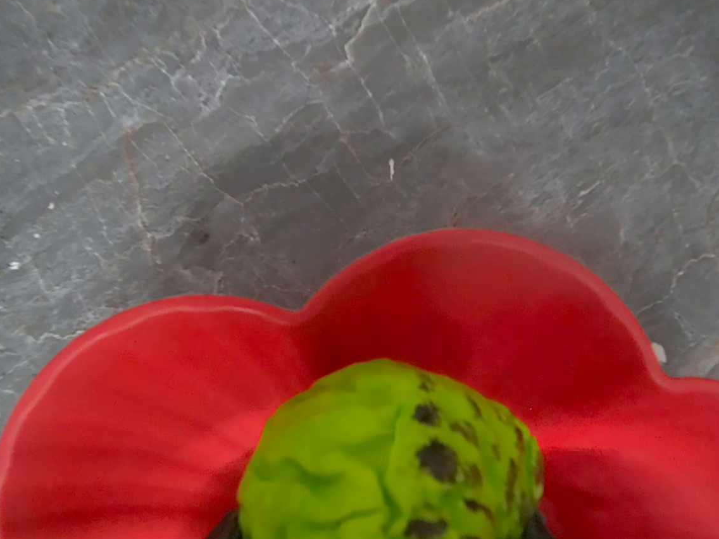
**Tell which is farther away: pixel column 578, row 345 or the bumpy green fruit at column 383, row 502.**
pixel column 578, row 345

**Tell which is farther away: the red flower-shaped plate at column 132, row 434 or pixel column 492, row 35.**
pixel column 492, row 35

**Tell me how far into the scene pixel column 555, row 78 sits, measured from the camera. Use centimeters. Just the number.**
14.5

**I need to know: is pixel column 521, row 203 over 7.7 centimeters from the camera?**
yes

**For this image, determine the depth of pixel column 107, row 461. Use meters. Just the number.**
0.112

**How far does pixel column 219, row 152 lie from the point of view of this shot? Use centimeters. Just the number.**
14.8

